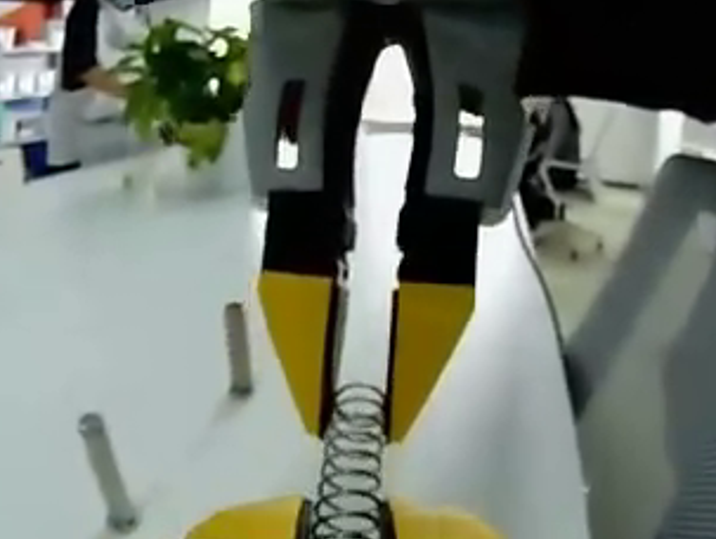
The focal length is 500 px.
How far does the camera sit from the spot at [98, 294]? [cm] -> Approximately 43.6 centimeters
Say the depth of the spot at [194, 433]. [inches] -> Approximately 10.1 inches
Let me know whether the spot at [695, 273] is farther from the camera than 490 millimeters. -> No
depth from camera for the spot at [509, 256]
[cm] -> Approximately 54.7 centimeters
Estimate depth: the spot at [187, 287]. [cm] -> Approximately 46.0 centimeters
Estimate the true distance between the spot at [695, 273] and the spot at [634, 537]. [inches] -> Approximately 5.8 inches
